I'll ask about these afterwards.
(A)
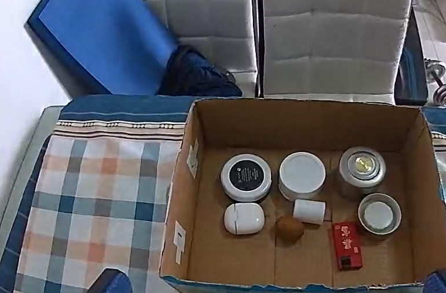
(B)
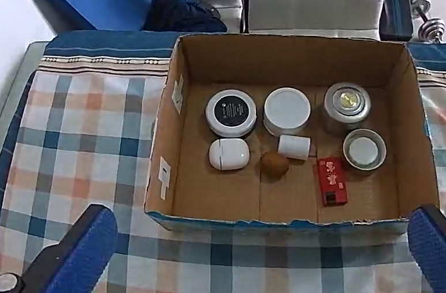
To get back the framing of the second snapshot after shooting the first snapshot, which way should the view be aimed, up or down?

Down

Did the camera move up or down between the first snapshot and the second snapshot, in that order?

Down

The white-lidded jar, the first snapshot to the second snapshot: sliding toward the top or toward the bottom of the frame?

Toward the top

